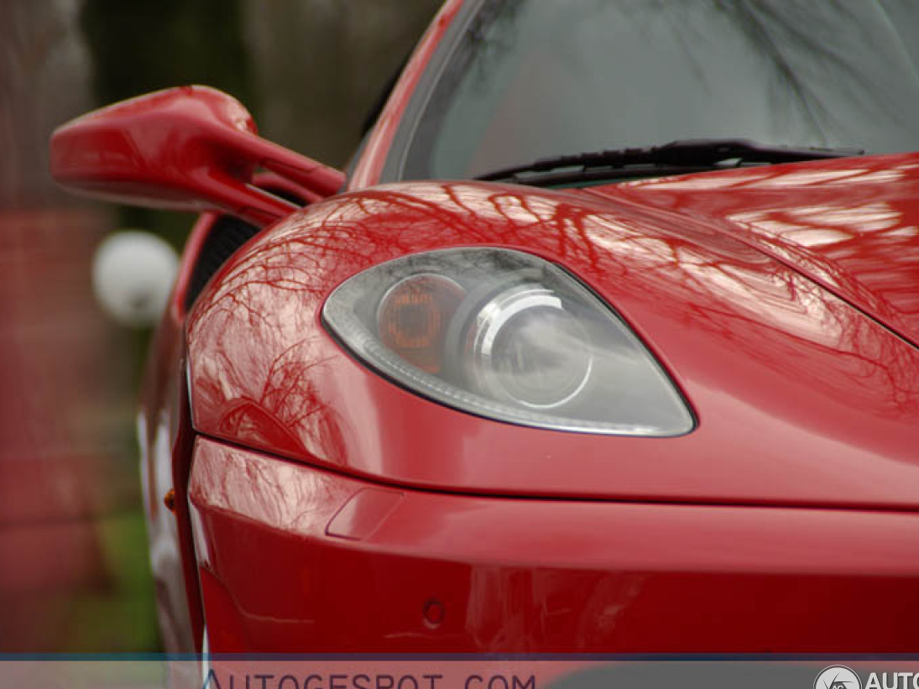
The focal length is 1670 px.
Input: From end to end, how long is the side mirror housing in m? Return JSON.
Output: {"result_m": 0.40}
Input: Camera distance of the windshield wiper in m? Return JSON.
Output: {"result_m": 2.11}
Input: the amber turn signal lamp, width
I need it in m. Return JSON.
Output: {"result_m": 0.09}
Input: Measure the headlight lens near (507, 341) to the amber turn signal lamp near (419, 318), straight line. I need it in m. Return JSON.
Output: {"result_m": 0.09}
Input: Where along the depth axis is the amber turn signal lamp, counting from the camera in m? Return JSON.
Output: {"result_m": 1.62}
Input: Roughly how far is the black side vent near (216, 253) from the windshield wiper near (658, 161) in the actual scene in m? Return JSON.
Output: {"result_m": 1.07}
